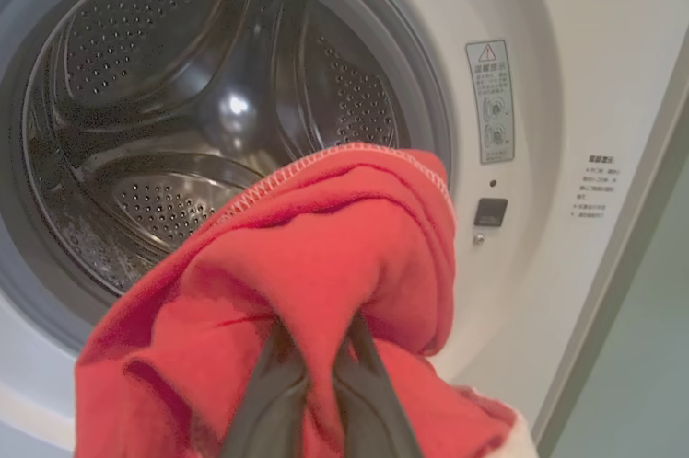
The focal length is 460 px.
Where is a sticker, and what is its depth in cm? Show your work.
Pixel: (488, 51)
Edge pixels: (485, 41), (501, 161)
Apparent size = √((501 - 485)² + (161 - 41)²) = 121 px
Real size ≈ 8.0 cm
Distance from the camera = focal length × real size / apparent size = 460 × 8.0 / 121 = 30.4 cm
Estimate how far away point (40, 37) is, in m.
0.260
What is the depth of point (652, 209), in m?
0.346
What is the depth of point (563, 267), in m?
0.346
